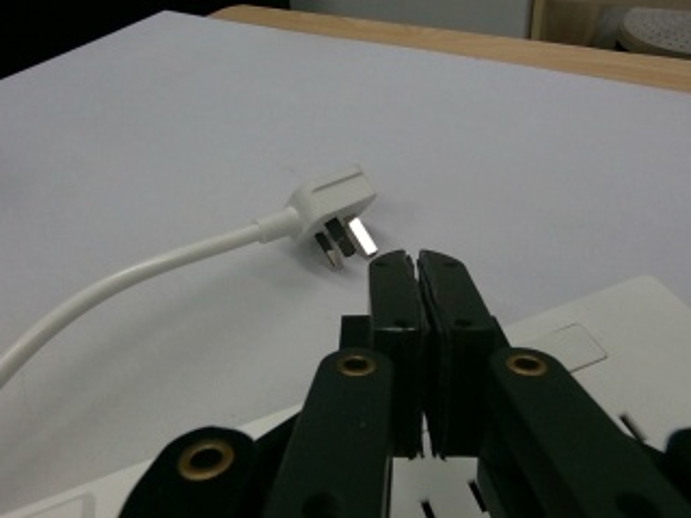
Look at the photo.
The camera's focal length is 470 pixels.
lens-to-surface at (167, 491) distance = 52mm.
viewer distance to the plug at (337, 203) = 191mm.
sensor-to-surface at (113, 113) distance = 372mm.
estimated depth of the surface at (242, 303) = 202mm.
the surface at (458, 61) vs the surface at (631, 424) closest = The surface at (631, 424).
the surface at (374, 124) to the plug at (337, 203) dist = 124mm.
